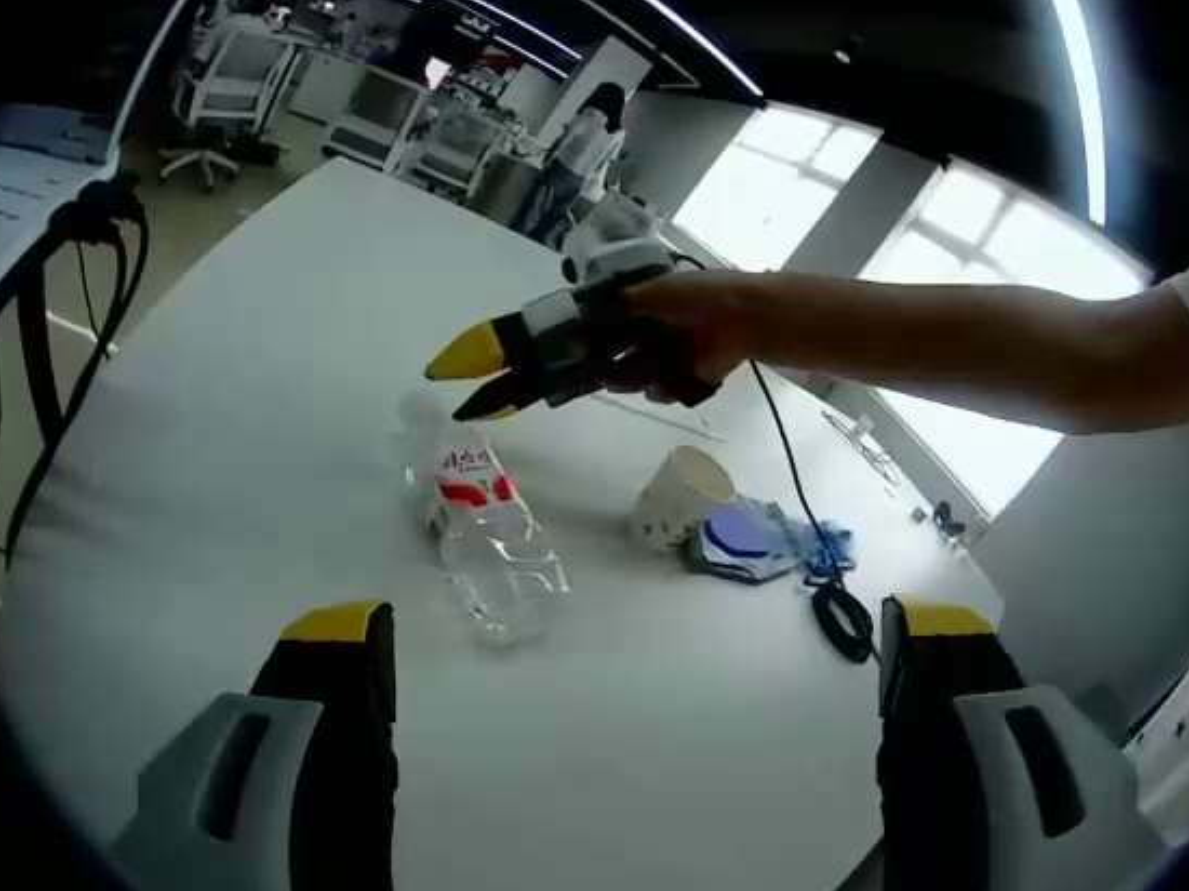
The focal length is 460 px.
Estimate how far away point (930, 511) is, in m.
1.584
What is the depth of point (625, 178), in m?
5.339
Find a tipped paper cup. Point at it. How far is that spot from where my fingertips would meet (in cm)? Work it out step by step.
Where the fingertips would meet: at (628, 581), depth ≈ 12.4 cm
Tipped paper cup: at (679, 496), depth ≈ 35.3 cm
Forward = object depth - fingertip depth = 35.3 - 12.4 = 22.9 cm
Right of the fingertips ≈ 3.6 cm
Down from the fingertips ≈ 2.1 cm
Distance = sqrt(forward^2 + right^2 + down^2) = sqrt(22.9^2 + 3.6^2 + 2.1^2) = 23.3 cm
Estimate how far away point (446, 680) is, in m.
0.186
